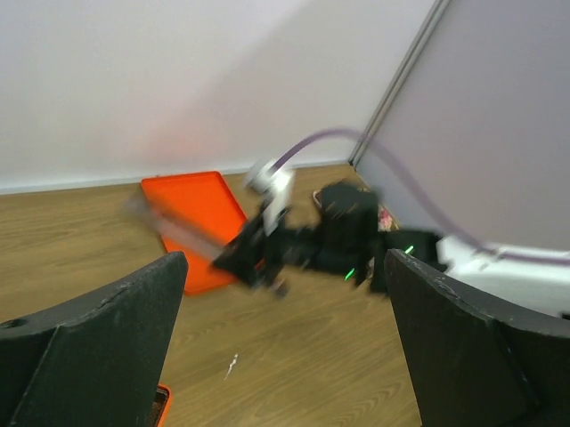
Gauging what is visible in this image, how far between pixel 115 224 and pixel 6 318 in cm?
24.1

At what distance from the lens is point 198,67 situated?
0.69 metres

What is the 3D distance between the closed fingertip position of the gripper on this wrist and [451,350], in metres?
0.08

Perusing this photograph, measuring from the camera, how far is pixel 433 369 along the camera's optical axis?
101 millimetres

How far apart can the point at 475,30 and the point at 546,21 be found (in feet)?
0.49

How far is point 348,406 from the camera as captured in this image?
609 millimetres

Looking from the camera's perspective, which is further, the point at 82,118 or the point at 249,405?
the point at 82,118

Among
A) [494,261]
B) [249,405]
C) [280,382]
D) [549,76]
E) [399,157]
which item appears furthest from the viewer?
[399,157]

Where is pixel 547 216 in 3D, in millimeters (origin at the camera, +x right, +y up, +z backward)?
(573, -1, -761)

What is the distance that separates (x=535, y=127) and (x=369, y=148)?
1.603 ft

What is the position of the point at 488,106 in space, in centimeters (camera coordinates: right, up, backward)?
(48.2, 26.4, -82.9)

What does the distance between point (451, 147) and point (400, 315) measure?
91.0 cm

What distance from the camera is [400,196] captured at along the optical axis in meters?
1.08

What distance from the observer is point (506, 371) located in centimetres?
6.8

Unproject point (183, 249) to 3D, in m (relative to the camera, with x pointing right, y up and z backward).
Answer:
(-0.218, -0.069, -0.721)

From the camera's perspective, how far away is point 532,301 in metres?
0.36

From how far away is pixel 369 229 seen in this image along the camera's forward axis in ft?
1.21

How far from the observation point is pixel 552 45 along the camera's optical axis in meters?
0.70

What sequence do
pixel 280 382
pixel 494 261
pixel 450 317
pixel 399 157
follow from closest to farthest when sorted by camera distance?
pixel 450 317, pixel 494 261, pixel 280 382, pixel 399 157

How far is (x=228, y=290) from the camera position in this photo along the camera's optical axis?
2.270ft

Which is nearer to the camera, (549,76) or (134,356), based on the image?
(134,356)

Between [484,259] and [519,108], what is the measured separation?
584 mm

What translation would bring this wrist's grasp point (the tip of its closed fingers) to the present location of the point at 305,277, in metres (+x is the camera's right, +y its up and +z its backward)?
(0.042, -0.120, -0.627)

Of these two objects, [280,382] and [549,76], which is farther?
[549,76]

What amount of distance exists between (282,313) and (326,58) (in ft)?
1.98

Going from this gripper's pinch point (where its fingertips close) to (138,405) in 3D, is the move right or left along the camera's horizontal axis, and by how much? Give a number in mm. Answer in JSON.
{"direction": "left", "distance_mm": 43}

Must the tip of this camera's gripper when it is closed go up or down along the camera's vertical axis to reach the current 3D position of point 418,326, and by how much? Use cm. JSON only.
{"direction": "down", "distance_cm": 1.8}
